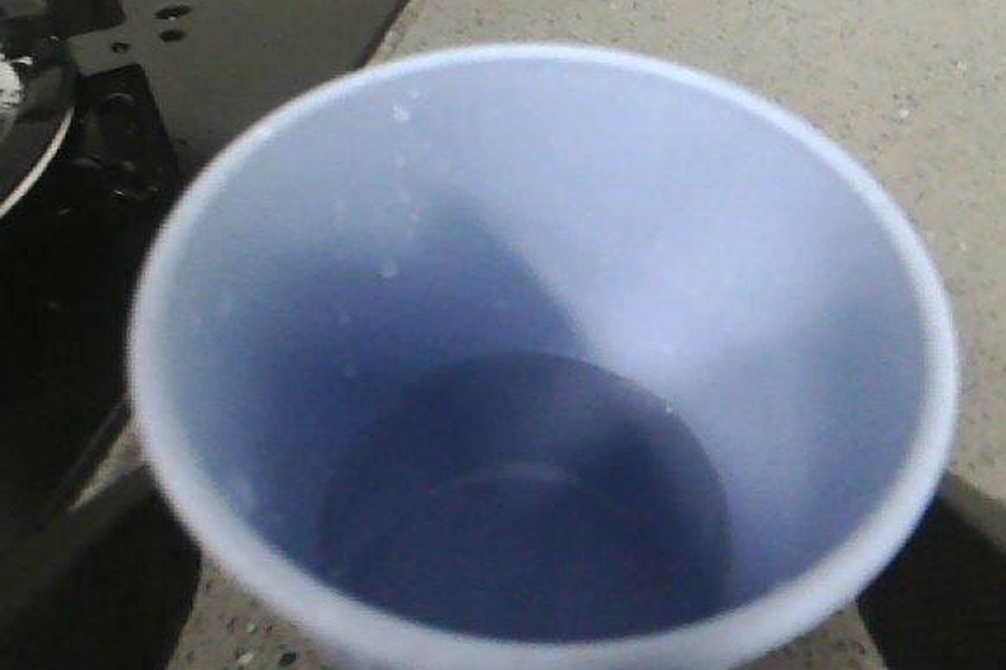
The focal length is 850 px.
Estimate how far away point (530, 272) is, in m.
0.139
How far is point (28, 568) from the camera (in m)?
0.084
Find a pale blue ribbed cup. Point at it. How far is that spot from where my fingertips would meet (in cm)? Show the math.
Where the fingertips would meet: at (538, 511), depth: about 11.7 cm
Pale blue ribbed cup: at (658, 274), depth: about 13.4 cm
Forward = object depth - fingertip depth = 13.4 - 11.7 = 1.7 cm
Right of the fingertips: about 1.9 cm
Down from the fingertips: about -3.3 cm
Total distance = sqrt(forward^2 + right^2 + down^2) = sqrt(1.7^2 + 1.9^2 + (-3.3)^2) = 4.2 cm
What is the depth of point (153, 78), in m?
0.275
